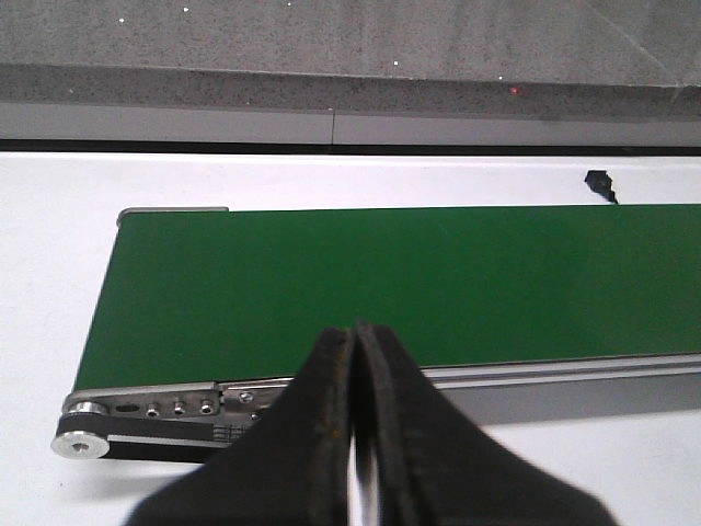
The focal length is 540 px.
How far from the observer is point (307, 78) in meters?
0.535

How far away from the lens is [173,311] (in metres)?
0.338

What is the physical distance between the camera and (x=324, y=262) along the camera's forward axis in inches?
14.99

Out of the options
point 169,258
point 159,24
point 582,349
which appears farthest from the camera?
point 159,24

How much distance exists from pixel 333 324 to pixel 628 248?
0.796 ft

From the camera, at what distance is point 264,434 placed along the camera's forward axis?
7.4 cm

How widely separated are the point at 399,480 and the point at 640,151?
69.8 centimetres

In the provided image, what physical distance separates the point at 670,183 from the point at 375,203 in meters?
0.346

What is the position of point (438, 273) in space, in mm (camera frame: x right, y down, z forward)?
(62, 25, 382)

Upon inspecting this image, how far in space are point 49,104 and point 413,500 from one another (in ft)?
1.908

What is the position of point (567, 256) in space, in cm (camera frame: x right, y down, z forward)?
(16.3, 1.4, 40.5)

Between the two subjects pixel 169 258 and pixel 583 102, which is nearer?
pixel 169 258

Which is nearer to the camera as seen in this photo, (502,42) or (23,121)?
(23,121)

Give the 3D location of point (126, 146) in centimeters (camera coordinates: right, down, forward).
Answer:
(-23.8, -9.8, 57.3)

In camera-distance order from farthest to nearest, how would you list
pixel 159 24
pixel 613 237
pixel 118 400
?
pixel 159 24
pixel 613 237
pixel 118 400

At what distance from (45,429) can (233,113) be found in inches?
13.30

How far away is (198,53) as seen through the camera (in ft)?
1.780

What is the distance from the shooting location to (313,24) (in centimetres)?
62.5

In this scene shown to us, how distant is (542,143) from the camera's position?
636 mm

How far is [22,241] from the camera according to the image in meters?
0.462

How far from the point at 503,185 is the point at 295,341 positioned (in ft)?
1.144

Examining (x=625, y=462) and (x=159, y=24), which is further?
(x=159, y=24)

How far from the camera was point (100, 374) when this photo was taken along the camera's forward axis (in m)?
0.300
